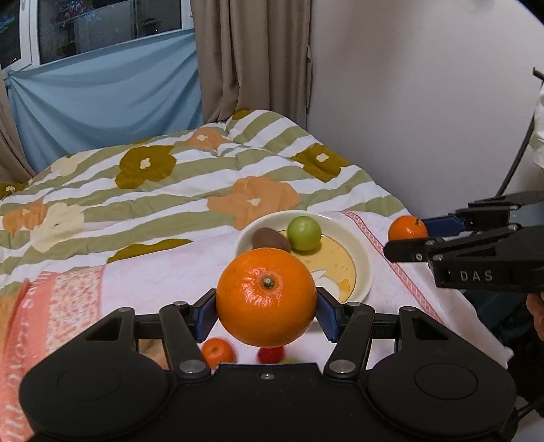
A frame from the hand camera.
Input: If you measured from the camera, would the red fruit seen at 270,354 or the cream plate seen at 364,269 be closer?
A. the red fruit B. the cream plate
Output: A
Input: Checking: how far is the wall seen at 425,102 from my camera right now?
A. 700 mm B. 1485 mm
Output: A
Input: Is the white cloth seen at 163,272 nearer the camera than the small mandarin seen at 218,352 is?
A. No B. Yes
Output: A
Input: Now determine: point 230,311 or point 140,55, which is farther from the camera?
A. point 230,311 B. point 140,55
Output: B
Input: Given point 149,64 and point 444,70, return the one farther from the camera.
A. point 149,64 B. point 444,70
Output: A
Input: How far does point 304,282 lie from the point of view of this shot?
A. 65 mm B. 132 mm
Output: B
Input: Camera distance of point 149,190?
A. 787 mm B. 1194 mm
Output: A
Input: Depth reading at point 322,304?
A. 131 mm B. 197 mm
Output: A
